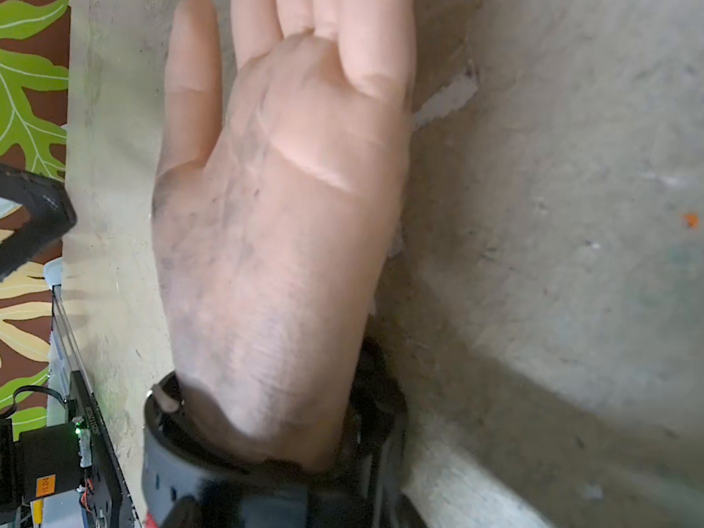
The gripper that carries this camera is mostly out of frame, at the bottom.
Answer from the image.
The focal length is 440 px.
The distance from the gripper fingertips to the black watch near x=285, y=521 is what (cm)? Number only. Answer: 0.7
